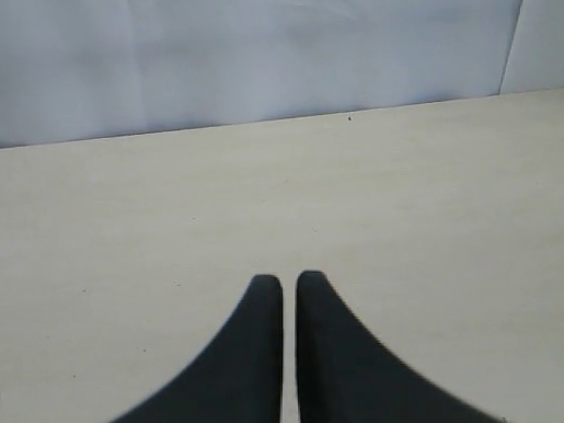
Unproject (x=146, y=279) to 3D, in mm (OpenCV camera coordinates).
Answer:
(-112, 56, 446)

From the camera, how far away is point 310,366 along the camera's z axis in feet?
0.29

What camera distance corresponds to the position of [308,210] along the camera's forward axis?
1.699ft

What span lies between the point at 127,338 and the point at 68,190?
260 millimetres

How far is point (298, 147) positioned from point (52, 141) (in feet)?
1.08

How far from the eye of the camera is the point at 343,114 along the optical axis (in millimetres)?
708

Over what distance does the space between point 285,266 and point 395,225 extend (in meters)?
0.11

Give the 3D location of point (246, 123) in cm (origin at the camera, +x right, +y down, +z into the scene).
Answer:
(-4.6, -11.7, 70.7)

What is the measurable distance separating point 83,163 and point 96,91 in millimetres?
96

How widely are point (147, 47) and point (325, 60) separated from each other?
0.720 ft

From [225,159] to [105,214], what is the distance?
0.15 m

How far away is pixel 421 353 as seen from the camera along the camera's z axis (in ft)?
1.19

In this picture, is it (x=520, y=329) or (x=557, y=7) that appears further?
(x=557, y=7)

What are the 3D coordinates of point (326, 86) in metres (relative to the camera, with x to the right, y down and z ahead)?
(0.058, -0.162, 0.692)

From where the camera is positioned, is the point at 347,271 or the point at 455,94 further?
the point at 455,94

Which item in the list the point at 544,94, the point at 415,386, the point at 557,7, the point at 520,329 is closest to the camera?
the point at 415,386

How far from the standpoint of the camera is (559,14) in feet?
2.18

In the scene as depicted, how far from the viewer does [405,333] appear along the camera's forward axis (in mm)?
379

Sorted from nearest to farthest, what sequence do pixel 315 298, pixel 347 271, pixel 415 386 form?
pixel 415 386, pixel 315 298, pixel 347 271

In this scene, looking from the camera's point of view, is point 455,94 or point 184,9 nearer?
point 184,9

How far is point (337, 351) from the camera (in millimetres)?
83

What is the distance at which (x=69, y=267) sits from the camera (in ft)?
1.53

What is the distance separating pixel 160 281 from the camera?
0.44m
